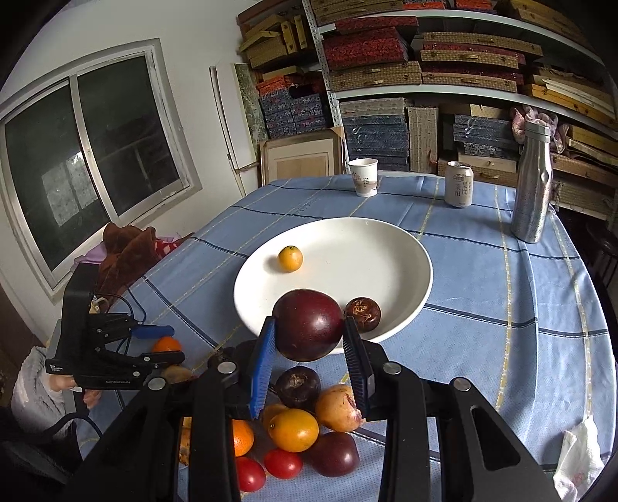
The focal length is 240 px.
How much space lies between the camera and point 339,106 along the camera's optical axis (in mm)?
1228

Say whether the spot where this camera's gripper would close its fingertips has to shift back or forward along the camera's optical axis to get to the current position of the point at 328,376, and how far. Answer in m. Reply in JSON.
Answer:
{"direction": "forward", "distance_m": 0.090}

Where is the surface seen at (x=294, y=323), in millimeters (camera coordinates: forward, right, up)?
(116, -8, -30)

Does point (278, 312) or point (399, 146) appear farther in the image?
point (399, 146)

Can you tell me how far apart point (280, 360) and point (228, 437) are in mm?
210

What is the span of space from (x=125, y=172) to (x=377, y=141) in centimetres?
152.3

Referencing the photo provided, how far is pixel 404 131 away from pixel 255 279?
1.261 meters

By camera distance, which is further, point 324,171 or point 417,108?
point 324,171

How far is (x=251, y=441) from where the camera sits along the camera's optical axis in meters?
0.154

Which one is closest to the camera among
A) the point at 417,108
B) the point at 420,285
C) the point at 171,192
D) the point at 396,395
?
the point at 396,395

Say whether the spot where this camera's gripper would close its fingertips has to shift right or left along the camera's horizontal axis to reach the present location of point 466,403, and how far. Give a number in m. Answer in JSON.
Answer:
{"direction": "right", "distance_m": 0.045}

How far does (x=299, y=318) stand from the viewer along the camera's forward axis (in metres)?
0.116

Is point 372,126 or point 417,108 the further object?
point 372,126

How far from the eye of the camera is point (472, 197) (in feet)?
1.471

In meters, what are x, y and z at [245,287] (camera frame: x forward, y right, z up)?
(0.313, -0.088, -0.033)

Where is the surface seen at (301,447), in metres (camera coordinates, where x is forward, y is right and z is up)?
(0.138, -0.007, -0.138)

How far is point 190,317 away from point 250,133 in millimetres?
1611

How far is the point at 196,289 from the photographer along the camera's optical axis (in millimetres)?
388

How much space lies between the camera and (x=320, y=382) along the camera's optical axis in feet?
0.706

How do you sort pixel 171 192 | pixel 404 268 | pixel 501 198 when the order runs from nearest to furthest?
pixel 404 268
pixel 501 198
pixel 171 192

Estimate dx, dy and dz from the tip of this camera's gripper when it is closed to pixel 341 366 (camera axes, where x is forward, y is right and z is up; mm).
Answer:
(96, 30, -69)

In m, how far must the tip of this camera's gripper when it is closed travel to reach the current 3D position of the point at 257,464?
0.127

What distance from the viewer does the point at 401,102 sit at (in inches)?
40.59

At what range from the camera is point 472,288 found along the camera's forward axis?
259 millimetres

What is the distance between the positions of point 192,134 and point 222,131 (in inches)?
9.11

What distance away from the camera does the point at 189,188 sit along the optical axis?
1.370m

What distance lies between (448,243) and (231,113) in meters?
1.620
